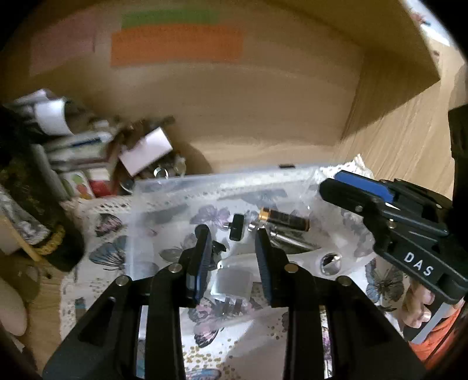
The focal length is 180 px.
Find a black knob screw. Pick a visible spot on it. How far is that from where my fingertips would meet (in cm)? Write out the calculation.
Where the fingertips would meet: pixel (233, 235), depth: about 13.1 cm
Black knob screw: pixel (236, 226), depth: about 23.5 cm
Ahead = object depth - fingertip depth = 23.5 - 13.1 = 10.4 cm
Right of the fingertips: about 0.4 cm
Down from the fingertips: about 1.6 cm
Total distance = sqrt(ahead^2 + right^2 + down^2) = sqrt(10.4^2 + 0.4^2 + 1.6^2) = 10.5 cm
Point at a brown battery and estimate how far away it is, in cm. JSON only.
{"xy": [285, 218], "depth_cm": 25.1}
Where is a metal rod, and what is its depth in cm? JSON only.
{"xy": [292, 241], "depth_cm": 21.8}
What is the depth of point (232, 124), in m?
0.312
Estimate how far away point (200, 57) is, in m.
0.216
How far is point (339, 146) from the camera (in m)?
0.428
